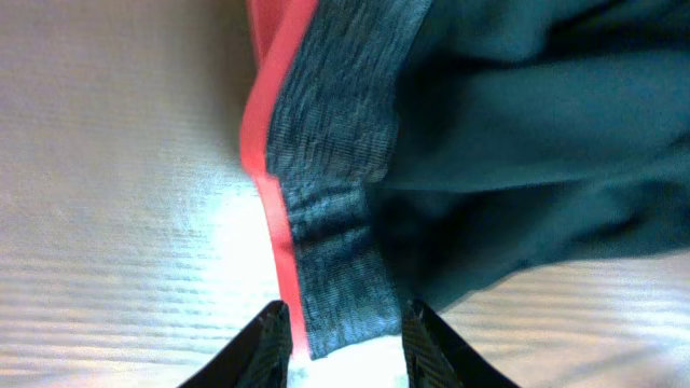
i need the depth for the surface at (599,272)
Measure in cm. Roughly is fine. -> approx. 20 cm
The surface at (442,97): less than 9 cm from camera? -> no
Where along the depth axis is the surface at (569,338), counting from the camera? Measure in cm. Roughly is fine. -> approx. 21 cm
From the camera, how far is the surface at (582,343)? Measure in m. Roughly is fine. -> approx. 0.21 m
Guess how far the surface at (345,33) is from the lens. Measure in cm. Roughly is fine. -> approx. 11 cm
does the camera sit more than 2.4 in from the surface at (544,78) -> yes
